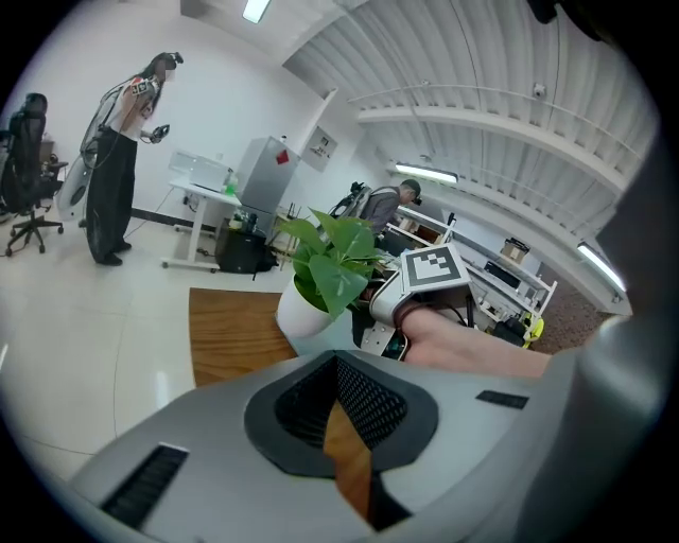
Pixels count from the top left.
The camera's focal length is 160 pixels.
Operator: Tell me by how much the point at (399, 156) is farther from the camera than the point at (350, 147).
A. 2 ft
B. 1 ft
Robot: A. 2 ft
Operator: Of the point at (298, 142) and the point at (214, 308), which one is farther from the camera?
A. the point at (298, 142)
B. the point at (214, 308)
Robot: A. the point at (298, 142)
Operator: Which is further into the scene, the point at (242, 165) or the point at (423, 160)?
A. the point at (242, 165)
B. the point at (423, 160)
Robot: B. the point at (423, 160)
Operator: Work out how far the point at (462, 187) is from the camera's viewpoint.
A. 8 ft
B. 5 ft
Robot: A. 8 ft
